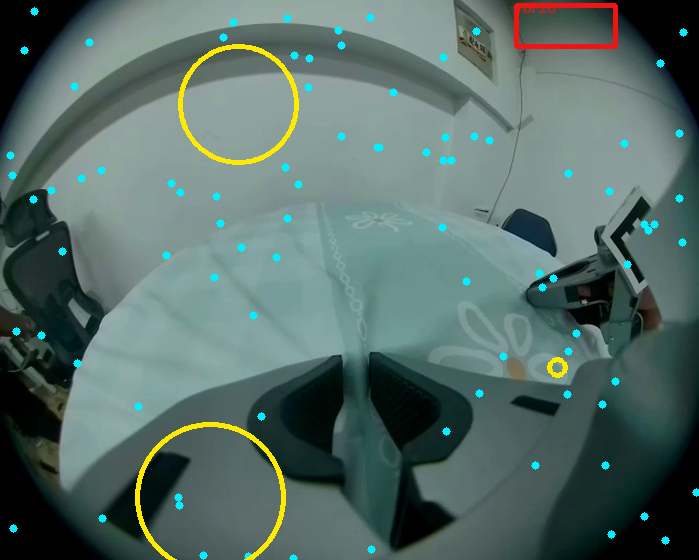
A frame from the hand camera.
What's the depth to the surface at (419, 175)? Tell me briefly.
34.5 inches.
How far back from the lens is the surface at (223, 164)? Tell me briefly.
I'd say 20.0 inches.
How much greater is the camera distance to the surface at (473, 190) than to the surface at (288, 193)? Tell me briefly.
The gap is 11.6 inches.
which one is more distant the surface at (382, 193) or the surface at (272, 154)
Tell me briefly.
The surface at (382, 193).
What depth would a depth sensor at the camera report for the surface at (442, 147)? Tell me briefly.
Its depth is about 31.9 inches.
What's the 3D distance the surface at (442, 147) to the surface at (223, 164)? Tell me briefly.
I'd say 48.1 inches.
